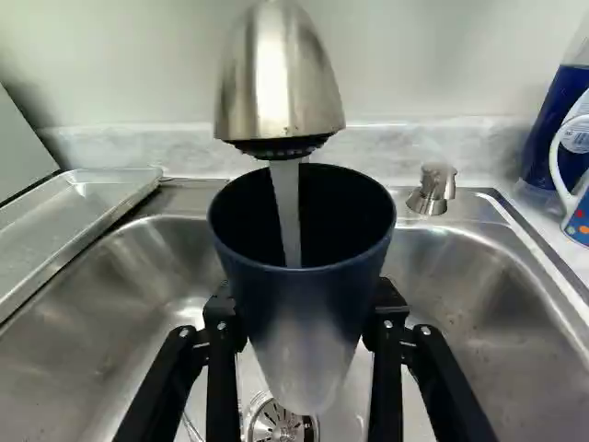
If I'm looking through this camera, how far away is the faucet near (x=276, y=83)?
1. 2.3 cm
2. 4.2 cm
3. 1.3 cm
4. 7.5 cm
4
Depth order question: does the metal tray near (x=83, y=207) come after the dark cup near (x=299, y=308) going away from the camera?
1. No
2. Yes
2
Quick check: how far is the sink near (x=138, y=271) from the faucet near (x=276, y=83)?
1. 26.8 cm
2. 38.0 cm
2
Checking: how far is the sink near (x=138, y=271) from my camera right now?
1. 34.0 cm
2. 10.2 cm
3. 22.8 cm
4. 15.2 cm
1
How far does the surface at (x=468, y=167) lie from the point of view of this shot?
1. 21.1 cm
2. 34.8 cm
2
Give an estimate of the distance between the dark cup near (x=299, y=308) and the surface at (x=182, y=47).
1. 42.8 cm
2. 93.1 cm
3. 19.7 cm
1
